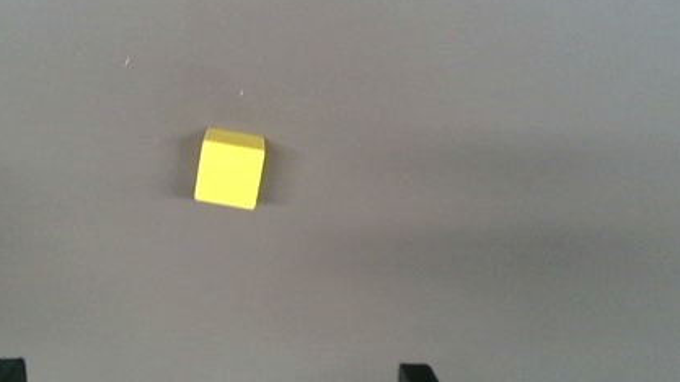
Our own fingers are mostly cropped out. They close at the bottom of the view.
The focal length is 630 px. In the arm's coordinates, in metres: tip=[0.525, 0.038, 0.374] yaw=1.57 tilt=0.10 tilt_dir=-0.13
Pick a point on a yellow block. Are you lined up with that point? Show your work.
Yellow block: at (232, 155)
Spot straight below the gripper: (248, 124)
Gap right in the image ≈ -0.012 m
Gap up in the image ≈ -0.017 m
Image right, in the arm's axes = (cos(yaw), sin(yaw)) = (cos(1.57), sin(1.57)) = (0.001, 1.000)
Image up, in the arm's axes = (-sin(yaw), cos(yaw)) = (-1.000, 0.001)
Move = gap right × image right + gap up × image up = -0.012 × (0.001, 1.000) + (-0.017) × (-1.000, 0.001) = (0.017, -0.012) m
New position = tip + move = (0.525, 0.038) + (0.017, -0.012) = (0.542, 0.026) m
Distance to move = √(0.017² + (-0.012)²) = 0.021 m
Lined up (within 0.02 m)? 0.021 ≥ 0.02, so no
